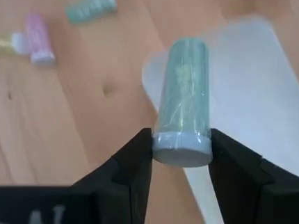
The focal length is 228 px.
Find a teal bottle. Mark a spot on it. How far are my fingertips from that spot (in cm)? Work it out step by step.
Where the fingertips would meet: at (184, 136), depth ≈ 10.9 cm
Teal bottle: at (182, 99), depth ≈ 9.9 cm
Forward = object depth - fingertip depth = 9.9 - 10.9 = -1.0 cm
Right of the fingertips ≈ -0.2 cm
Down from the fingertips ≈ -1.8 cm
Straight-line distance = √(forward² + right² + down²) = √((-1.0)² + (-0.2)² + (-1.8)²) = 2.1 cm
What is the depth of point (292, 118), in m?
0.290
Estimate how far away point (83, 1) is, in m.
0.295
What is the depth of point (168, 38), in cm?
29.6
